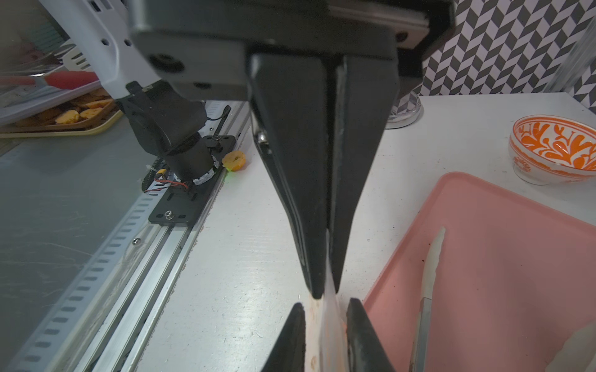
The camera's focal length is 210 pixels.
Exercise: find the lateral displacement from the fingertips to the pink tray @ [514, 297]. Round it.
21cm right
In gripper-forward terms, how far away is the pink tray from the tips? Round it.
9cm
